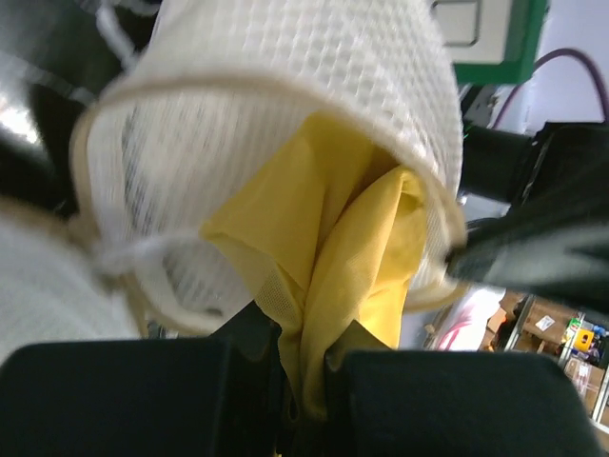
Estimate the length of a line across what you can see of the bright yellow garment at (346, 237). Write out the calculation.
Real size ≈ 5.6 cm
Edge pixels: (270, 316), (412, 171)
Size in pixels = sqrt((412 - 270)^2 + (316 - 171)^2) = 203 px
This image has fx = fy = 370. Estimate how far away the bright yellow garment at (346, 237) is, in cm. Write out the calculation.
Depth = focal length * real size / size in pixels = 370 * 5.6 / 203 = 10.2 cm
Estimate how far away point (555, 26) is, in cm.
50.2
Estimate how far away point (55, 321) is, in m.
0.114
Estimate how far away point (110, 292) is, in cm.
12.4
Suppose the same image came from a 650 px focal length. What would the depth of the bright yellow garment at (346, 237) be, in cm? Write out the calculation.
Depth = focal length * real size / size in pixels = 650 * 5.6 / 203 = 17.9 cm
